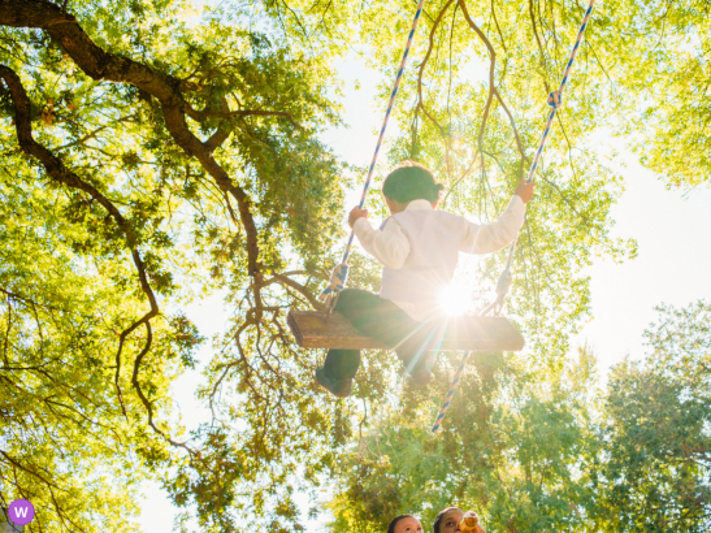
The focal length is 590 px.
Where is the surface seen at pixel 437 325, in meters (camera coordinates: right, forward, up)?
(0.47, 3.40, -0.34)

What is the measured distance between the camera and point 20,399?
9.30m

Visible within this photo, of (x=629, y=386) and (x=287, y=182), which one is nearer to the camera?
(x=287, y=182)

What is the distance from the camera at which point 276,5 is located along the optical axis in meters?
7.21

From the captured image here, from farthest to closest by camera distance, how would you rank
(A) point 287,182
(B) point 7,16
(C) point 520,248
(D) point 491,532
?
(D) point 491,532
(C) point 520,248
(A) point 287,182
(B) point 7,16

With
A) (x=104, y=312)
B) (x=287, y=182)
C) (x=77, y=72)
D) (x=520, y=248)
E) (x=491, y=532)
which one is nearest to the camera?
(x=287, y=182)

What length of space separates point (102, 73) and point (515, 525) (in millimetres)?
13488

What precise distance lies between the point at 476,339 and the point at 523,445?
13.7 m

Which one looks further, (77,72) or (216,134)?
(77,72)

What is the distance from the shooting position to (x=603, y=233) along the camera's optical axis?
25.9 feet

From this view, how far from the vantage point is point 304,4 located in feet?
31.6

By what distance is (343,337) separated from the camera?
10.5 ft

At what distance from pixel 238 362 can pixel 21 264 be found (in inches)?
209

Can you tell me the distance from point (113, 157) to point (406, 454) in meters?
10.3

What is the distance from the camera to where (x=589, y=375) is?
20.1 m

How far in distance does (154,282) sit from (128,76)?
2502mm

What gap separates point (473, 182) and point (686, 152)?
321cm

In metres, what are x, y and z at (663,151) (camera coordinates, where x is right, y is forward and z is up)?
(4.65, 8.71, 1.74)

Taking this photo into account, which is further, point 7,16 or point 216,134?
point 216,134

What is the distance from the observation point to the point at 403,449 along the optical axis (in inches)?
605

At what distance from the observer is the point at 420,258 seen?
3.38 m

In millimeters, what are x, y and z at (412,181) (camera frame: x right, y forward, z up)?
(357, 3672, 526)

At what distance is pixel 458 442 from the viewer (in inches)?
273
